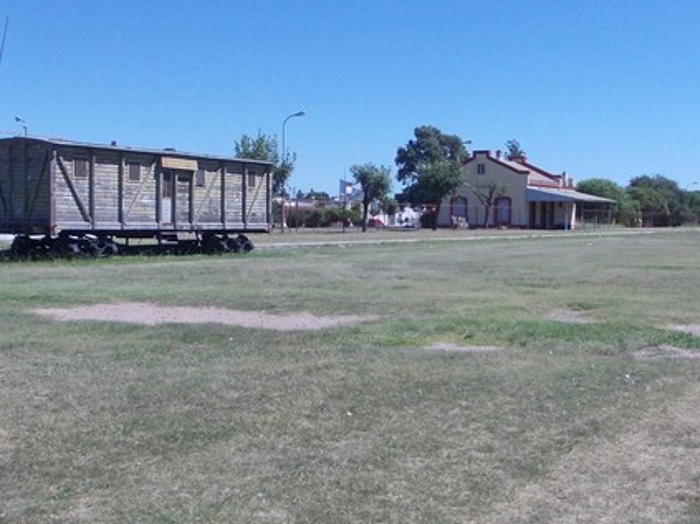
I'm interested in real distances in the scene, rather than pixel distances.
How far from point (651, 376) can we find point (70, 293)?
11.6 m

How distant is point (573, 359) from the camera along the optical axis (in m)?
10.4

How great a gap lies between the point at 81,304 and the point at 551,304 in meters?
8.19

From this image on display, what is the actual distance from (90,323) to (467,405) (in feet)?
22.9

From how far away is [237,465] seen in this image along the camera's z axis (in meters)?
6.01

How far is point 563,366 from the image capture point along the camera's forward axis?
9876 millimetres

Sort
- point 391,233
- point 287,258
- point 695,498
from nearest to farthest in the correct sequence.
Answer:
point 695,498
point 287,258
point 391,233

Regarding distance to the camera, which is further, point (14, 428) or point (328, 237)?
point (328, 237)

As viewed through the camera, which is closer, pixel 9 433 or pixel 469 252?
pixel 9 433

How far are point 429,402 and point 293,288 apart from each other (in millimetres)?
11428

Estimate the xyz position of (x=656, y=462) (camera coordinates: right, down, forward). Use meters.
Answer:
(2.07, 1.35, 6.13)

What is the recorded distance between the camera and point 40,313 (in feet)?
46.6

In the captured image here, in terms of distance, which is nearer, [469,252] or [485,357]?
[485,357]

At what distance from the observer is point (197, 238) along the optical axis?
1352 inches

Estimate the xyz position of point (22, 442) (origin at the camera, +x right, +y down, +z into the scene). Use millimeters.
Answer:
(-2304, 1271, 6502)

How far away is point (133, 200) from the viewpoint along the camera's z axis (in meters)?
31.3

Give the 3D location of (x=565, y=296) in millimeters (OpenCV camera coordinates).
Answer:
(4264, 692, 18089)

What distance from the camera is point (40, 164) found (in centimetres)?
2827

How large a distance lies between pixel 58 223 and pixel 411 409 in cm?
2291

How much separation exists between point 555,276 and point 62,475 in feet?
63.7

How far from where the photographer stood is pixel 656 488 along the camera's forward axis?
18.3 ft

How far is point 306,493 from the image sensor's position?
546 cm

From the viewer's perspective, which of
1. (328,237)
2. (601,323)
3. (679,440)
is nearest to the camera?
(679,440)
